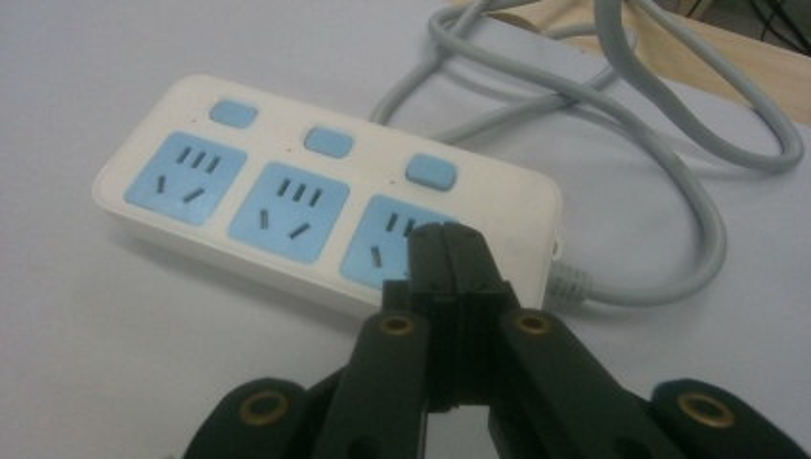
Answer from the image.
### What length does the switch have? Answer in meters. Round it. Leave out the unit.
0.02

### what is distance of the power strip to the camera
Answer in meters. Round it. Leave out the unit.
0.15

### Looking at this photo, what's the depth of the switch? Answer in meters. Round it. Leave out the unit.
0.16

